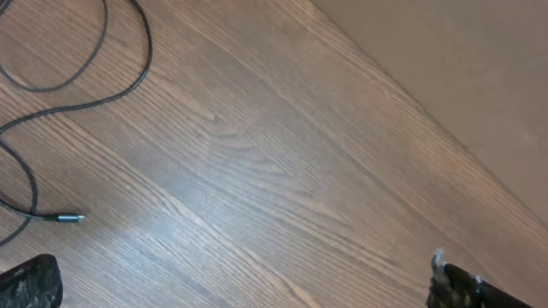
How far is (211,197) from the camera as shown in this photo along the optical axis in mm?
509

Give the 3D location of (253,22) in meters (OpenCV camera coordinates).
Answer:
(-0.032, -0.198, 0.566)

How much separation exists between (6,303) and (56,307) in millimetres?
25

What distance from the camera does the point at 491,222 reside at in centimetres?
72.0

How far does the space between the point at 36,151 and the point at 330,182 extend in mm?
402

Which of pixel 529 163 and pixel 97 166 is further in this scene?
pixel 529 163

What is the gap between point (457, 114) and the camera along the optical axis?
2.157ft

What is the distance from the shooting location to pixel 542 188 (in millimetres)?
698

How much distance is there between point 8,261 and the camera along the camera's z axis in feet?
1.330

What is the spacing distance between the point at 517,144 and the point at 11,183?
0.736m

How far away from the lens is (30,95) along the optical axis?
1.417 feet

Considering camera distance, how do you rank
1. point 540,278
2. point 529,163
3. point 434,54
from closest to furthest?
1. point 434,54
2. point 529,163
3. point 540,278

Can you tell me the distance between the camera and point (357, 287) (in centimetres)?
58.7

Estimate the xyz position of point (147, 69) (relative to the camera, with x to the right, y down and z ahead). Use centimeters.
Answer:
(-16.7, -11.1, 48.5)

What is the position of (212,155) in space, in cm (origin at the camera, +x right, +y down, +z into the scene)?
(-8.5, 0.2, 51.6)

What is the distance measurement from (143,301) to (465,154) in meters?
0.599

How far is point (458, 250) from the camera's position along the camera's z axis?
0.680 metres

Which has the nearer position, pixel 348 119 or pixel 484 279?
pixel 348 119

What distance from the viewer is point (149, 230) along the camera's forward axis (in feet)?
1.547

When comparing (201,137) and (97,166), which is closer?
(97,166)

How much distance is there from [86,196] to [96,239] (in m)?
0.053

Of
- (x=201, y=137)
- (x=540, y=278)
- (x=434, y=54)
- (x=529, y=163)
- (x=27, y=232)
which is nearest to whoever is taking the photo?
(x=27, y=232)

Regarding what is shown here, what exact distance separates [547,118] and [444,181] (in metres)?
0.182
